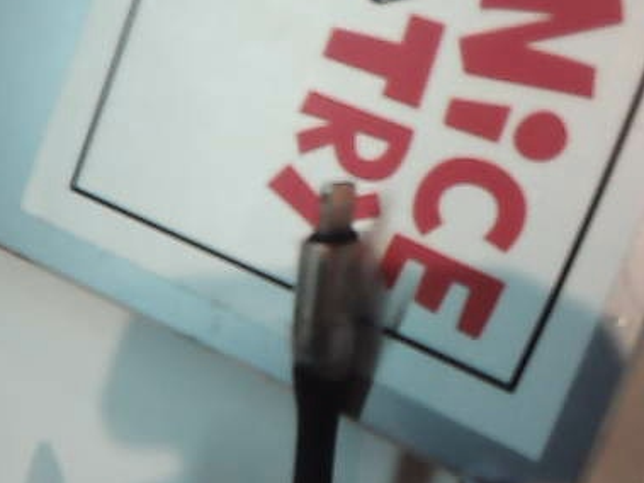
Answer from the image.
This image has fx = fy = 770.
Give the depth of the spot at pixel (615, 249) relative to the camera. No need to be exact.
10 centimetres
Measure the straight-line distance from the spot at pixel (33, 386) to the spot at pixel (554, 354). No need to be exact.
10 centimetres
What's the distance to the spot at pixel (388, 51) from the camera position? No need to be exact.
11 centimetres
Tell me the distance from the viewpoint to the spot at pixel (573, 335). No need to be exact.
10 centimetres
